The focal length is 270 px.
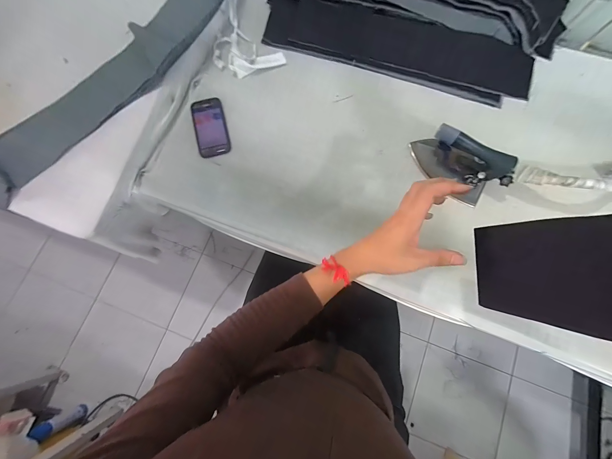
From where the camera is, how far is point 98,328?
1491 millimetres

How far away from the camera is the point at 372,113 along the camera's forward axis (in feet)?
2.117

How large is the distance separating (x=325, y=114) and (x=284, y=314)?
50.1 cm

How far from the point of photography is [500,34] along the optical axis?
2.152ft

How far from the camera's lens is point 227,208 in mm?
620

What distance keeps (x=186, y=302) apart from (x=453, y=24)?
151.6 cm

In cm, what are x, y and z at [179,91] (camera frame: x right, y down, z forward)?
(-31.8, -34.6, 67.0)

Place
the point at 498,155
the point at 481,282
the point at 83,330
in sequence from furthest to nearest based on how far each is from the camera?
the point at 83,330 > the point at 498,155 > the point at 481,282

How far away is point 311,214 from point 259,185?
14.3cm

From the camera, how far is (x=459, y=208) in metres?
0.633

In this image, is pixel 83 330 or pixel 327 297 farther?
pixel 83 330

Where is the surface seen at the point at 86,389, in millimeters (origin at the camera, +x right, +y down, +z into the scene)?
(-1177, 858, 1431)

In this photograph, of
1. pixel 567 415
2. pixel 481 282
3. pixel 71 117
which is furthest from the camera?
pixel 567 415

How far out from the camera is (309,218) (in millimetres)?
623

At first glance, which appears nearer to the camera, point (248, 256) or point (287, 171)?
point (287, 171)

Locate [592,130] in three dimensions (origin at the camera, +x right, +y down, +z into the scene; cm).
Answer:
(70.1, -24.1, 65.1)

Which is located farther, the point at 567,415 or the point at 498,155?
the point at 567,415

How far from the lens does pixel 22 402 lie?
48.34 inches

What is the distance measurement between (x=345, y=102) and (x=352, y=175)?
19.9 centimetres

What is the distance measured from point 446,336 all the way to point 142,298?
171.9 centimetres

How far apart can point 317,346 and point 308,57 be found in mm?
708

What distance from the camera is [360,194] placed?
0.623m

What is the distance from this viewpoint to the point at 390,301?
0.613 m
